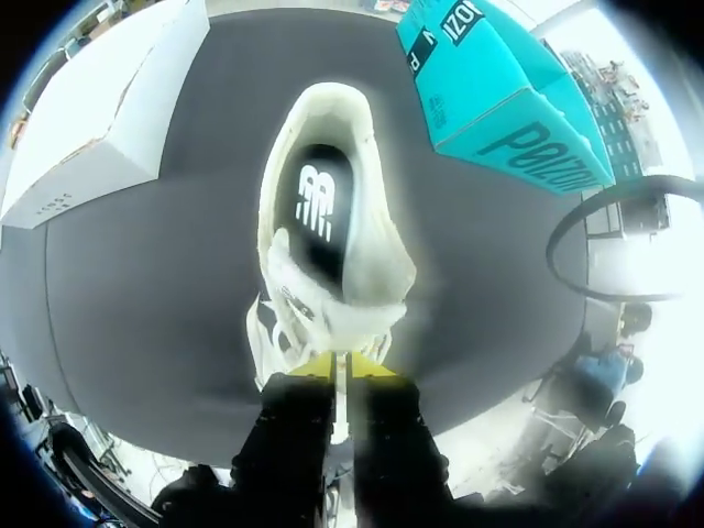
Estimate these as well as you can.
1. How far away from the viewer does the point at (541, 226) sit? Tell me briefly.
Roughly 12.1 inches from the viewpoint.
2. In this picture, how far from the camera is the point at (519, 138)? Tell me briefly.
Depth: 6.8 inches.
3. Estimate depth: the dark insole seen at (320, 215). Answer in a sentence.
Its depth is about 7.0 inches.
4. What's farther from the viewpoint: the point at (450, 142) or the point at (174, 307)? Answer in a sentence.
The point at (450, 142) is the more distant one.
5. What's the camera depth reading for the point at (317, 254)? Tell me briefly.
Close to 7.1 inches.
